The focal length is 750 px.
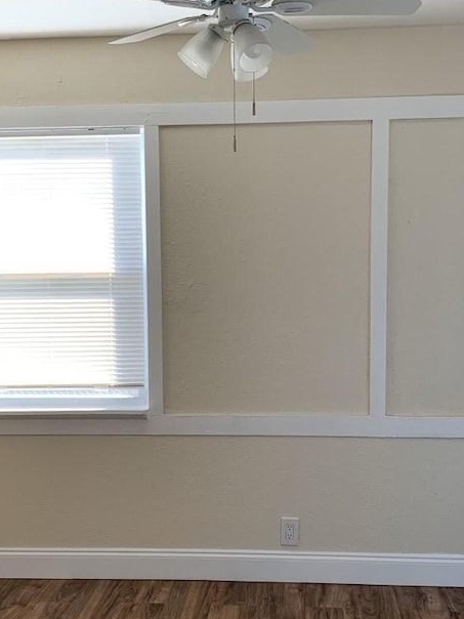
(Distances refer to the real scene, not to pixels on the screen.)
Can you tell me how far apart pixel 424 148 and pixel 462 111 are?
0.23 m

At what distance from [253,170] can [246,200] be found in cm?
14

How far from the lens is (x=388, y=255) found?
3471 millimetres

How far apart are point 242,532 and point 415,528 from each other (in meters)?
0.82

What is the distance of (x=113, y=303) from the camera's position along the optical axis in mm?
3593

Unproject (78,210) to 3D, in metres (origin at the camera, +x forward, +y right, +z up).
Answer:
(3.58, -0.73, 0.47)

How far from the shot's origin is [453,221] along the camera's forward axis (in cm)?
346

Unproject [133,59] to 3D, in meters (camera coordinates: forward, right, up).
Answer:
(3.54, -0.46, 1.15)

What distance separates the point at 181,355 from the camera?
354 cm

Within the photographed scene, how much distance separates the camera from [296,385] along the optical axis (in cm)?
352

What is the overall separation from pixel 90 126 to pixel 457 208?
174cm

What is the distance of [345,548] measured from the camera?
3.51 meters

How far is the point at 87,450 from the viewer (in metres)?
3.58

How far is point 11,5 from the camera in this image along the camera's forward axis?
3.09 m

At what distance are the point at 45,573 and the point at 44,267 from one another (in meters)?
1.49

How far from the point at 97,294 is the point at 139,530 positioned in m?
1.16

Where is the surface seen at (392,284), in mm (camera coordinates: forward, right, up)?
(3481, 743, 114)

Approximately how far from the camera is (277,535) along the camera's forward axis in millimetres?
3530
